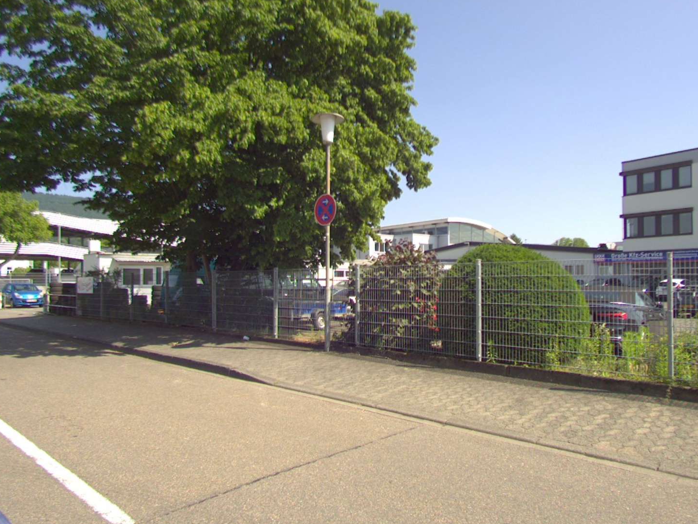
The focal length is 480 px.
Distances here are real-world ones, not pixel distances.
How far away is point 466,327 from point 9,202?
4416 cm

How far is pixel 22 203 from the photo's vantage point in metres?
41.8

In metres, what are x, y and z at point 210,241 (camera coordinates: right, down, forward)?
(-3.97, -0.57, 14.04)

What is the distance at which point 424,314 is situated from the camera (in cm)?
877

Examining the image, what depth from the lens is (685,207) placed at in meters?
39.9

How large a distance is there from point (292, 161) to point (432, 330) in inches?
201

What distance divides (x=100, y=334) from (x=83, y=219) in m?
45.3

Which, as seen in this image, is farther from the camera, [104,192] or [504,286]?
[104,192]

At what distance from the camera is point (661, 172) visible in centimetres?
3671

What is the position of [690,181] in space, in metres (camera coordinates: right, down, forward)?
(25.49, -5.85, 35.11)

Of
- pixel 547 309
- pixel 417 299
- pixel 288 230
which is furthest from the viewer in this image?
pixel 288 230

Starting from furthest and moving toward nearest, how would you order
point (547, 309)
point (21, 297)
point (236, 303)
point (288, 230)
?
point (21, 297), point (236, 303), point (288, 230), point (547, 309)

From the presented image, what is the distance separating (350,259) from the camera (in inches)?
383

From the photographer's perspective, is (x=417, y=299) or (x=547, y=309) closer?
(x=547, y=309)

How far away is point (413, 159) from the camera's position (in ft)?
47.1

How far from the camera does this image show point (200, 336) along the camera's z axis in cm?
1055

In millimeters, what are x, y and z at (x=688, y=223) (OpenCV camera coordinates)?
(25419, -2799, 35285)

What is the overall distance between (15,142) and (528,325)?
1060cm

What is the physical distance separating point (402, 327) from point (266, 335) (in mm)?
3089

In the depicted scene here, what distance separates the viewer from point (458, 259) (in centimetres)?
797

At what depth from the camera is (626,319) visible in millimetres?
7198

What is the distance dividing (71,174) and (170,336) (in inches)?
265

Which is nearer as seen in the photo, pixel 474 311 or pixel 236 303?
pixel 474 311
